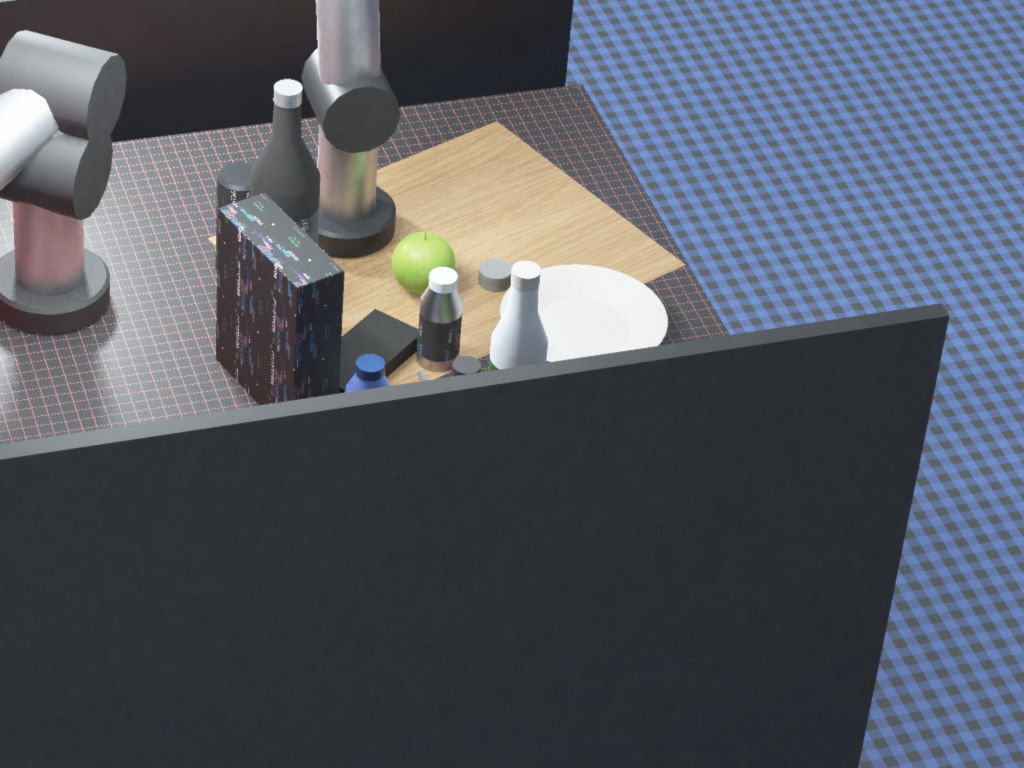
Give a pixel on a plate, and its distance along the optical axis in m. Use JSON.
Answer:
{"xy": [596, 312], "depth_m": 3.575}

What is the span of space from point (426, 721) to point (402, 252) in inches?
24.80

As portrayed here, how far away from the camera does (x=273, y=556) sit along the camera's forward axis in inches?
115.78

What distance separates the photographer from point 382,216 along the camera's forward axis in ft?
11.926

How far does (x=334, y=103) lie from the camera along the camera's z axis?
3.489 metres

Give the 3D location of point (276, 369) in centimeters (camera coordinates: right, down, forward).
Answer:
(-25.0, -1.5, 334.6)

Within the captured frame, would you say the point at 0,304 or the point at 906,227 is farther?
the point at 906,227

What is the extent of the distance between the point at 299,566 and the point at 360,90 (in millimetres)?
726

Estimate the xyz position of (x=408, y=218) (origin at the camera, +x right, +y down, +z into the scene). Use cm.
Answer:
(-12.1, -19.4, 369.5)

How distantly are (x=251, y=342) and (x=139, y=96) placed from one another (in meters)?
0.585

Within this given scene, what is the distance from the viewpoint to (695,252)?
4.711 m

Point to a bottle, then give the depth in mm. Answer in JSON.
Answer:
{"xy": [439, 322], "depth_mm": 3433}

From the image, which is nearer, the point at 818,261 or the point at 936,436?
the point at 936,436

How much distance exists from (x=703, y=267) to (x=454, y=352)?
4.169ft

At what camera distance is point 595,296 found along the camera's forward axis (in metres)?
3.595

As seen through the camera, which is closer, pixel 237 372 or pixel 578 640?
pixel 578 640

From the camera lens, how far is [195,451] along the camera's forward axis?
9.279ft

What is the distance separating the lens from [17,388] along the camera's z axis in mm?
3406

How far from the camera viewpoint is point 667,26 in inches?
204.22
